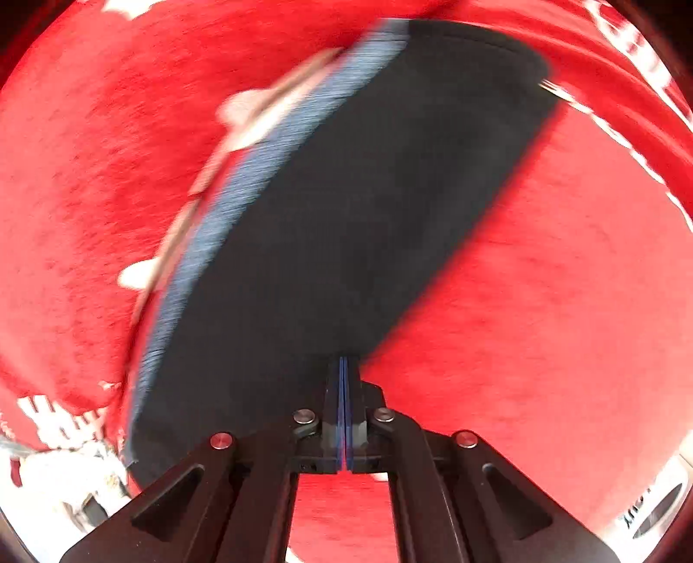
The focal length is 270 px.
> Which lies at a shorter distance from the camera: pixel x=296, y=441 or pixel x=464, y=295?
I'd say pixel x=296, y=441.
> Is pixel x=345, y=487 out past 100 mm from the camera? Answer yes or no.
yes
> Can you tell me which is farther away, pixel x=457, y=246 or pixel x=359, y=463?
Pixel x=457, y=246 is the farther one.
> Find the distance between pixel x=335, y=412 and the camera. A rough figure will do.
It's about 83 mm away.
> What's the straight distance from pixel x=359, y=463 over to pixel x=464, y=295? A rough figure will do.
Roughly 103 mm.
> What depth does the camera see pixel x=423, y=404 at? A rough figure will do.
Around 139 mm.
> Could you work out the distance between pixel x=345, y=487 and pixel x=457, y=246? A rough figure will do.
I'd say 180 mm.
